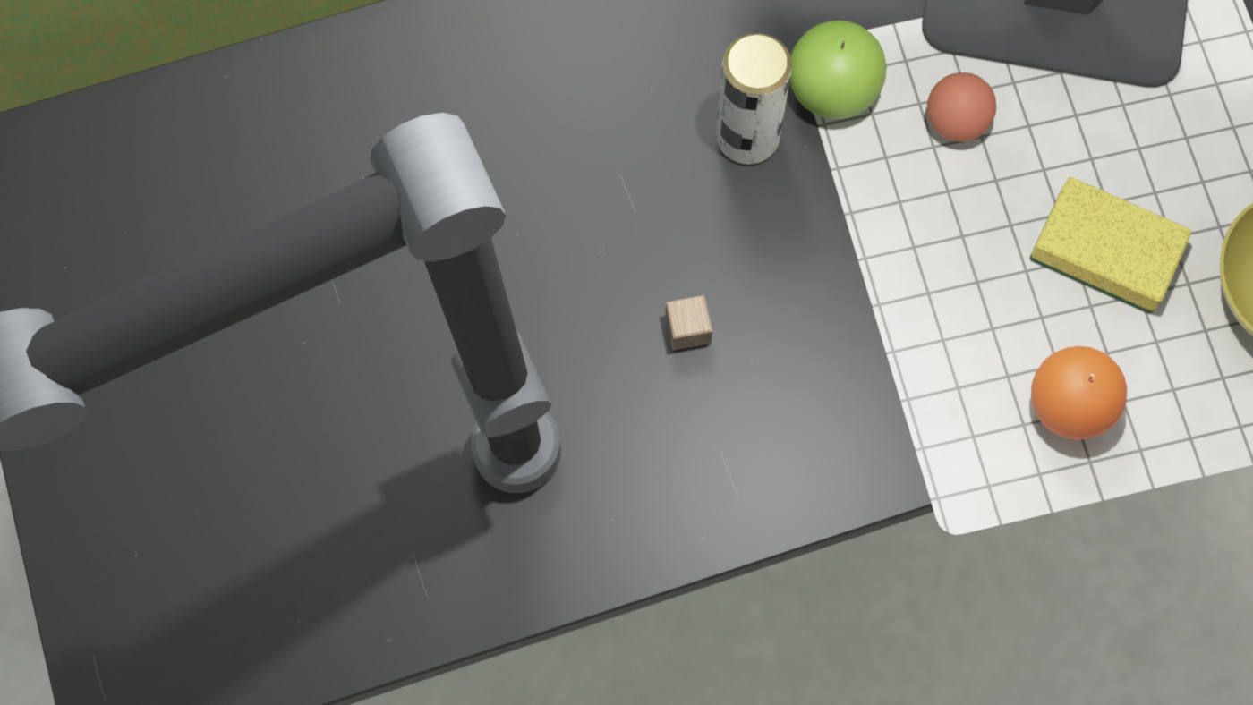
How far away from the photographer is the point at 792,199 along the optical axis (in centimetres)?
146.6

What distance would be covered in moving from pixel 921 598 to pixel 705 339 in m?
0.863

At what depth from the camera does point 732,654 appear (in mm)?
2140

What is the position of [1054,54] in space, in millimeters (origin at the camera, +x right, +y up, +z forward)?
(362, 253, 1496)

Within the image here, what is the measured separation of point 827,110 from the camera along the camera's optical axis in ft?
4.746

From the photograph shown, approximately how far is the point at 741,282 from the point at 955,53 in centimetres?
27.7

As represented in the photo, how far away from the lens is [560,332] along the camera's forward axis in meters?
1.430

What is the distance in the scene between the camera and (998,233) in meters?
1.454

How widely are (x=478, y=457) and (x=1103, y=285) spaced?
519 millimetres

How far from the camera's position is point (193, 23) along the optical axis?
1739 mm

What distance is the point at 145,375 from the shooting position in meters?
1.421

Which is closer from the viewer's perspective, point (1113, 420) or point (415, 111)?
point (1113, 420)

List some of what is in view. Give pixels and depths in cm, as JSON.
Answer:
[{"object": "ball", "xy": [961, 106], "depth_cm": 143.2}, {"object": "sponge", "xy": [1111, 245], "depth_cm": 141.6}]

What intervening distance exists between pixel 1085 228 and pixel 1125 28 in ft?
0.664

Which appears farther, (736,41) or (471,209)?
(736,41)

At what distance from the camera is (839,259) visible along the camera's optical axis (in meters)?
1.448

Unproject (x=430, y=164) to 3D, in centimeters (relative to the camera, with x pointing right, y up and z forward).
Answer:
(-9.8, 9.4, 88.5)

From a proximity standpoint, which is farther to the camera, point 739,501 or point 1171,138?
point 1171,138
